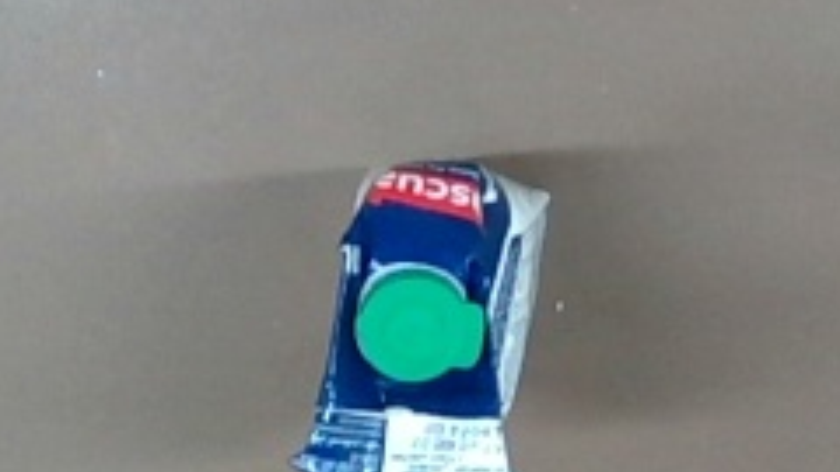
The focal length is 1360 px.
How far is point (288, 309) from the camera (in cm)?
57.8
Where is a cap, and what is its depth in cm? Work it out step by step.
Position in the image: (421, 326)
Endpoints: (355, 325), (484, 325)
Size in the image = 484 - 355 = 129 px
Physical size ≈ 3.7 cm
Depth = focal length * physical size / size in the image = 1360 * 3.7 / 129 = 39.0 cm
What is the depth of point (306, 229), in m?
0.574
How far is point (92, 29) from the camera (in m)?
0.560
